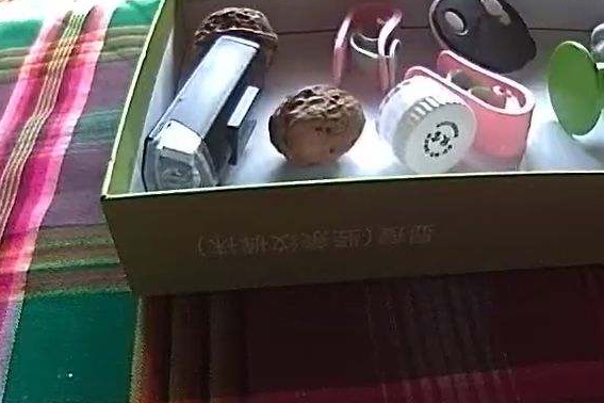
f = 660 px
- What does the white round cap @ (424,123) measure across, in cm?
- 3 cm
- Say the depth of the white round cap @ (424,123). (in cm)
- 19 cm
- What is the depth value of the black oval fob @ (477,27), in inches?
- 9 in
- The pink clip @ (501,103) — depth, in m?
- 0.21 m
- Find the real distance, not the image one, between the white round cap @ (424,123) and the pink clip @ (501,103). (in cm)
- 4 cm
